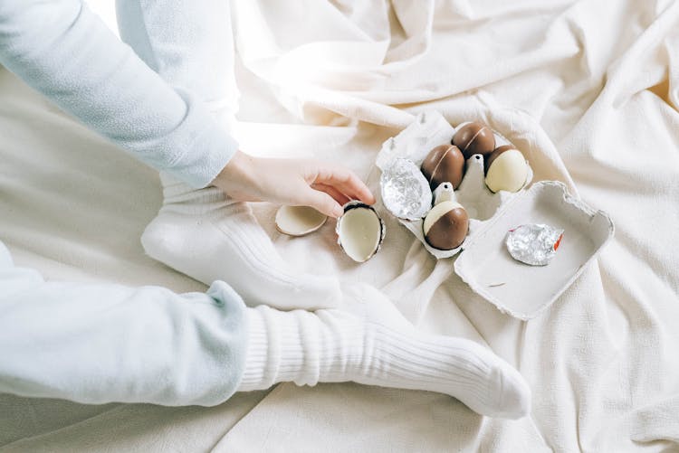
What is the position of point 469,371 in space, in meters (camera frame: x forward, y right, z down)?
(0.58, 0.13, 0.15)

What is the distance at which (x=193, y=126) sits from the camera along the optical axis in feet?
1.85

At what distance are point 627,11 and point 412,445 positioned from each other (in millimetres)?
683

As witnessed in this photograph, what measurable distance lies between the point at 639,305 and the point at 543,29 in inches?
16.3

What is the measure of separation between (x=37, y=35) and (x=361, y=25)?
1.51 ft

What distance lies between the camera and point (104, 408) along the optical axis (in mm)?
599

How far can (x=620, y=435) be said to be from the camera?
23.8 inches

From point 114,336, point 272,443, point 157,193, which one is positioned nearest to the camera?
point 114,336

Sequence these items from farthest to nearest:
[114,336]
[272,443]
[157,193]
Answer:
[157,193] → [272,443] → [114,336]

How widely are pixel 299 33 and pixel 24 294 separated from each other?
50 centimetres

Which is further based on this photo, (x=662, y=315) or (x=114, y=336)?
(x=662, y=315)

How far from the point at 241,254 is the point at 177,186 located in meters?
0.11

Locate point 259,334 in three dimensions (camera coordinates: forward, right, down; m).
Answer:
(0.56, -0.08, 0.11)

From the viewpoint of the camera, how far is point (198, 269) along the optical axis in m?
0.64

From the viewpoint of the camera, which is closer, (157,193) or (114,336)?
(114,336)

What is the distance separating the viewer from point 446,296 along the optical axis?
0.67 metres

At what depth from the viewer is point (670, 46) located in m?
0.77

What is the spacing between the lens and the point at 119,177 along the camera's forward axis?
2.29ft

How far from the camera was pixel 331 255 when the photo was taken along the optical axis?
0.69 metres

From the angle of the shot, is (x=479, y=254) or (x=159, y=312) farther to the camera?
(x=479, y=254)

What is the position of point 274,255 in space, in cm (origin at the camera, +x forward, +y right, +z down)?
(63, -7, 3)

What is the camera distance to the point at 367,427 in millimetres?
604

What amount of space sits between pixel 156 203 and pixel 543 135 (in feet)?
1.60
